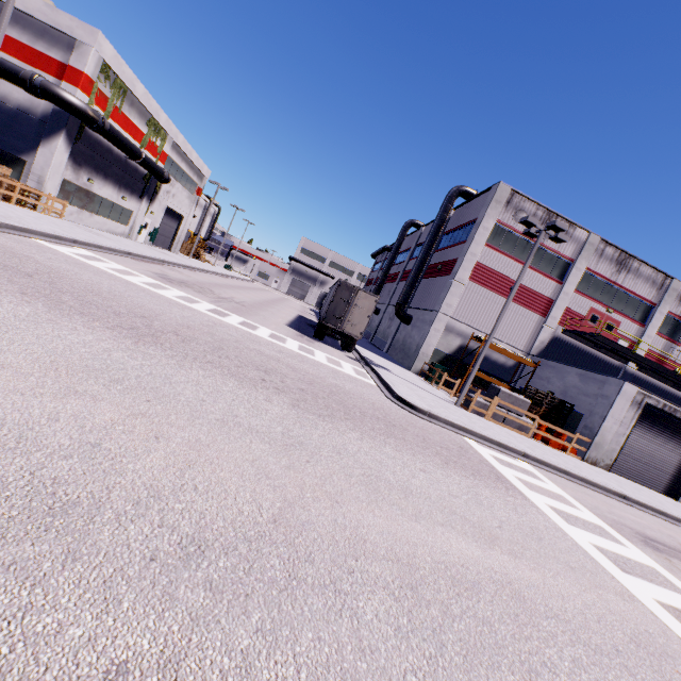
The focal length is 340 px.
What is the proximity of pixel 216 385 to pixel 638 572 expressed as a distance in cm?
936

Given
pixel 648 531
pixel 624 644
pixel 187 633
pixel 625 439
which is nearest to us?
pixel 187 633

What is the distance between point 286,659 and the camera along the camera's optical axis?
238 cm

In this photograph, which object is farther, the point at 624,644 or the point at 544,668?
the point at 624,644

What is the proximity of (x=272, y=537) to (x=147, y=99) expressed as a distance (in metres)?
33.2

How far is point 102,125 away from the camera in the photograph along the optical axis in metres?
21.2

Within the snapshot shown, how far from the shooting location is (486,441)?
1302 cm

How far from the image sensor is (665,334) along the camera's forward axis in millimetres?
27344

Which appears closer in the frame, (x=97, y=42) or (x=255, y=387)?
(x=255, y=387)

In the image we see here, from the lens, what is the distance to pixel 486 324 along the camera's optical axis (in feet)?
84.1

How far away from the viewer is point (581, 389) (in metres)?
20.7

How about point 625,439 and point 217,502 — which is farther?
point 625,439

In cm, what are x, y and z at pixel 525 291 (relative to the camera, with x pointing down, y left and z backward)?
(-371, -1386, -2556)

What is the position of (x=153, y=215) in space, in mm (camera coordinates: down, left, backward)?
(-12530, 18715, -34125)

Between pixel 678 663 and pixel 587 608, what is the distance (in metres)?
1.09

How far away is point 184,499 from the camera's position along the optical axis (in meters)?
3.42

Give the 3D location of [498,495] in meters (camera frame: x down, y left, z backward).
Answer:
(3.54, -3.61, -7.79)

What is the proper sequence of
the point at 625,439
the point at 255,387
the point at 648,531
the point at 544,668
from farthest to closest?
the point at 625,439 → the point at 648,531 → the point at 255,387 → the point at 544,668

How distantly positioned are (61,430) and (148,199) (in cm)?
3472

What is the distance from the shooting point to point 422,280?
105 feet

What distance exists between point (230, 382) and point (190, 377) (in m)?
0.88

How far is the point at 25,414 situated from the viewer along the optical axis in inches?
141

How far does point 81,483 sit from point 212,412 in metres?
2.49
